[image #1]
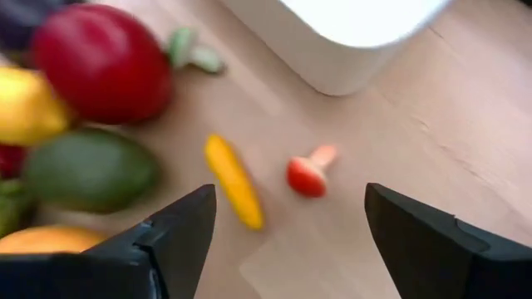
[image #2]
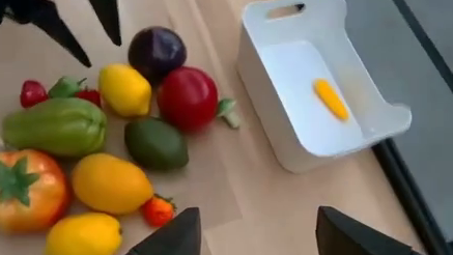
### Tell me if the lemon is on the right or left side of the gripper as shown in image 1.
Left

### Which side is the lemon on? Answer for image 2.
Left

